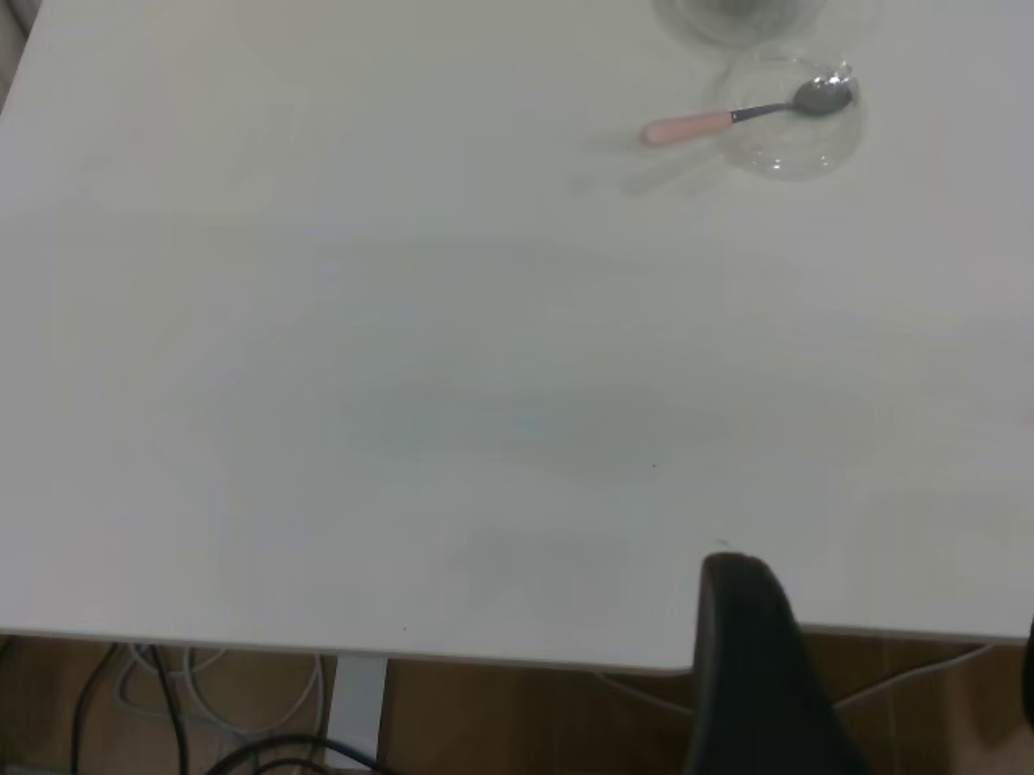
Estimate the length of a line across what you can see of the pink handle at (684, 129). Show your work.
Real size ≈ 5.3 cm
Opposite edges: (641, 136), (732, 123)
Apparent size = √((732 − 641)² + (136 − 123)²) = 92 px
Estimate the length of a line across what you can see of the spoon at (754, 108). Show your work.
Real size ≈ 12.5 cm
Opposite edges: (643, 130), (852, 90)
Apparent size = √((852 − 643)² + (130 − 90)²) = 213 px
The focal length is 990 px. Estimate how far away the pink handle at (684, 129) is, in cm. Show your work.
Depth = focal length × real size ÷ apparent size = 990 × 5.3 ÷ 92 = 57.0 cm
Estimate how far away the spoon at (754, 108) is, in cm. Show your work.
Depth = focal length × real size ÷ apparent size = 990 × 12.5 ÷ 213 = 58.1 cm
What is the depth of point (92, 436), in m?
0.490
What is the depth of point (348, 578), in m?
0.462
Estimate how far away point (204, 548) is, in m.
0.467
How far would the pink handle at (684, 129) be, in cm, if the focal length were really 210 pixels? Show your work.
Depth = focal length × real size ÷ apparent size = 210 × 5.3 ÷ 92 = 12.1 cm
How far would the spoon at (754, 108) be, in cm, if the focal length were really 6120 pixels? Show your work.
Depth = focal length × real size ÷ apparent size = 6120 × 12.5 ÷ 213 = 359.2 cm
